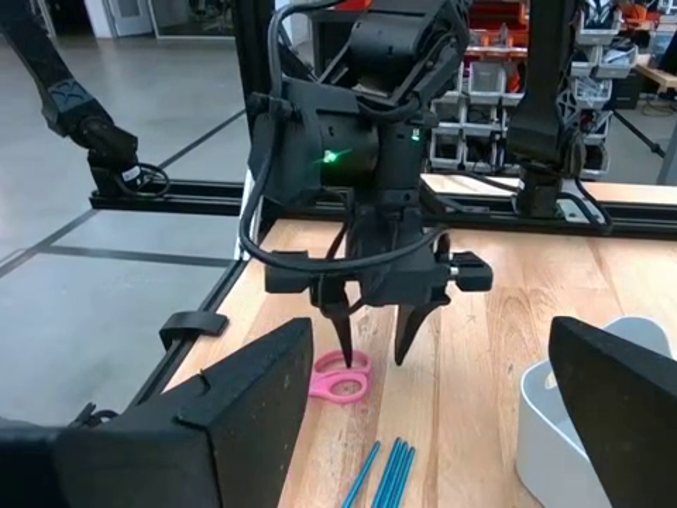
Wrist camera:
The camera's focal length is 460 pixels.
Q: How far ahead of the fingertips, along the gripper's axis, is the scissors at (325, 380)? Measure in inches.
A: 9.2 inches
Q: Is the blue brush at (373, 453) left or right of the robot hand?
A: Left
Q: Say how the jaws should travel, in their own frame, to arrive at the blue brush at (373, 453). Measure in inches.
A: Left: 0.8 inches / down: 7.6 inches / forward: 6.5 inches
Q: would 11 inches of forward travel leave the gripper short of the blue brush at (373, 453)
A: Nope
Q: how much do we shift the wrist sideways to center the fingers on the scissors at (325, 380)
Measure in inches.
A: Left: 2.5 inches
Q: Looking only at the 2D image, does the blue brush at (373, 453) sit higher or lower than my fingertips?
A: Lower
